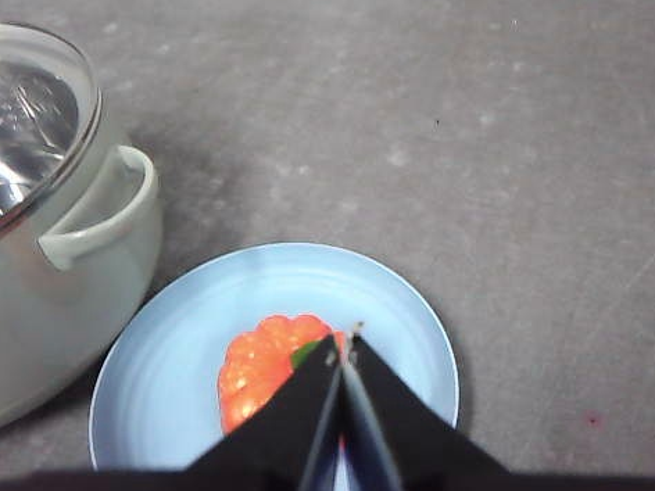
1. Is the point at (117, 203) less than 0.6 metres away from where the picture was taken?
yes
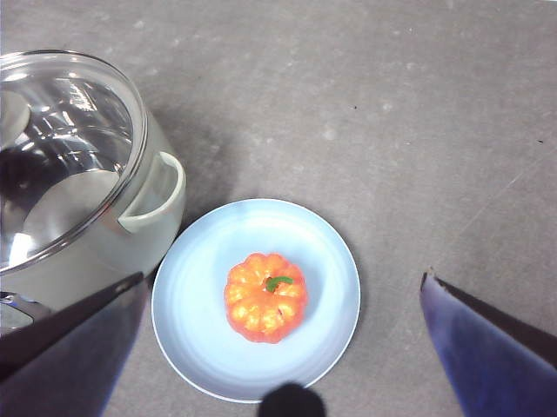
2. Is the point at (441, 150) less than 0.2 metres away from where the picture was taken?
no
